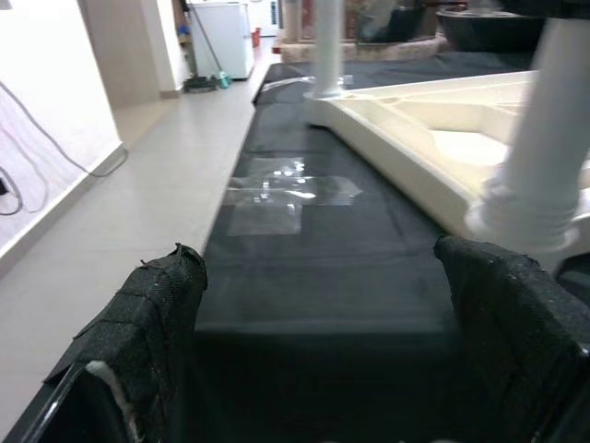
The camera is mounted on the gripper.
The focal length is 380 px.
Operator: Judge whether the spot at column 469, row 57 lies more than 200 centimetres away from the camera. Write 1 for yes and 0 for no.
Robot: 0
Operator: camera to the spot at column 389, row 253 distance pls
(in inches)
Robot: 9.8 inches
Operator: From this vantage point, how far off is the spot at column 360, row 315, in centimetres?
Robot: 20.1 centimetres
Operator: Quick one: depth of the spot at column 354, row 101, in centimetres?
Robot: 43.4 centimetres
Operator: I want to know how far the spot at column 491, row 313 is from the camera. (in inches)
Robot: 3.0 inches
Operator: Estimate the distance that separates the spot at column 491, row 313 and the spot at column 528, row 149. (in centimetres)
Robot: 14.4 centimetres
